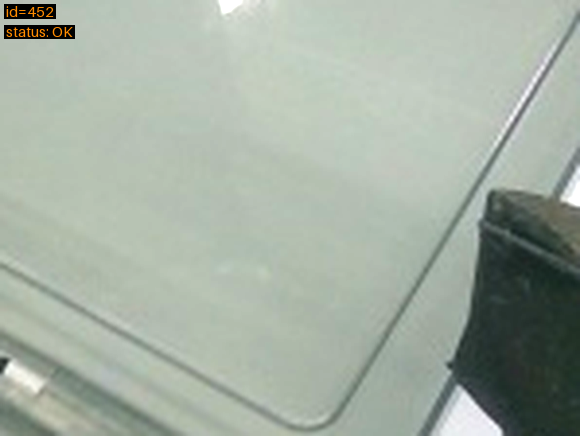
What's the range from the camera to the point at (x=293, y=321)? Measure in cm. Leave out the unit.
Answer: 15.4
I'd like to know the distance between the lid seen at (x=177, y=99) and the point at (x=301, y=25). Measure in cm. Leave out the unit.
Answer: 3.0
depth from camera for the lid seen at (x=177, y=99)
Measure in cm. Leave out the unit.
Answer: 18.0
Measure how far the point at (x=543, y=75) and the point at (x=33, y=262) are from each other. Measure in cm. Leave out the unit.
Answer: 10.5
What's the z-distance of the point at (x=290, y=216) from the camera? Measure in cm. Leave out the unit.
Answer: 16.4
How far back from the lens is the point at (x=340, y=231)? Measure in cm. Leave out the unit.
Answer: 16.1
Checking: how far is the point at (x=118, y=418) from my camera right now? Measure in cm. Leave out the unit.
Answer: 14.9
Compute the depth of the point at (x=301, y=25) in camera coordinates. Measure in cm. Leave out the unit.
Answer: 18.3
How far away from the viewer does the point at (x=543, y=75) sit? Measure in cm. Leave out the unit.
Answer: 16.9
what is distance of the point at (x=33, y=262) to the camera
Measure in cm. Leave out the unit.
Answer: 16.6
